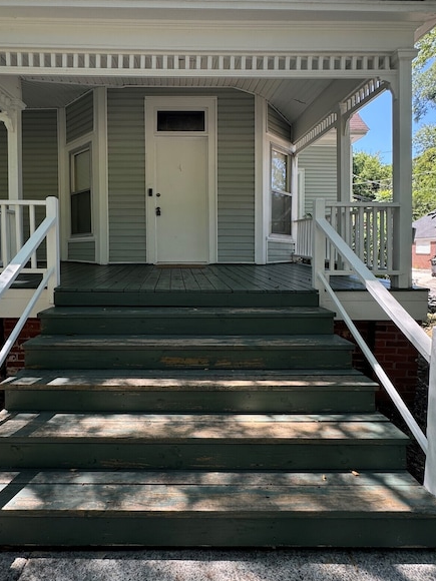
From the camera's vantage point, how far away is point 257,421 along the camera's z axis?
267 cm

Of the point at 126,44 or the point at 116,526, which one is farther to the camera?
the point at 126,44

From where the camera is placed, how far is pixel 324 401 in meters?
2.84

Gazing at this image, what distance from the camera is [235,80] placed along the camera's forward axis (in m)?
5.72

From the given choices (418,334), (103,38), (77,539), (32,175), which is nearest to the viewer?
(77,539)

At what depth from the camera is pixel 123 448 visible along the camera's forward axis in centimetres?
240

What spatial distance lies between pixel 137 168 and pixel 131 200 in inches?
20.2

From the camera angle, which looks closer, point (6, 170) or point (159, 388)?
point (159, 388)

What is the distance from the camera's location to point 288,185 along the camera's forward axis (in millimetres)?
7126

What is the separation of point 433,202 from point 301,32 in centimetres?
2608

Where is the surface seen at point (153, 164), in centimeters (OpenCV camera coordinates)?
(-103, -200, 591)

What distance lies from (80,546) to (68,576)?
18 centimetres

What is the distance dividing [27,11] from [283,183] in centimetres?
471

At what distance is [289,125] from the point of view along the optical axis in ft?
23.1

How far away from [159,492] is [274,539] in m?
0.63

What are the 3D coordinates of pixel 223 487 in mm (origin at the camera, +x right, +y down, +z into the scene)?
(15, 1101, 2304)

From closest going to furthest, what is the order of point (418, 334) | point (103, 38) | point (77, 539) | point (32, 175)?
point (77, 539) → point (418, 334) → point (103, 38) → point (32, 175)

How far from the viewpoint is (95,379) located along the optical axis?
279cm

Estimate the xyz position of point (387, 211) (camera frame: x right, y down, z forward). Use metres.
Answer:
(1.73, -0.84, 4.13)

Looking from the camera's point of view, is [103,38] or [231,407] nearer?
[231,407]

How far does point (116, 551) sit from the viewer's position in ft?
6.87

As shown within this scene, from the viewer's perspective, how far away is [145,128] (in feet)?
19.1

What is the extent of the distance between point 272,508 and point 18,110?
5.61 metres
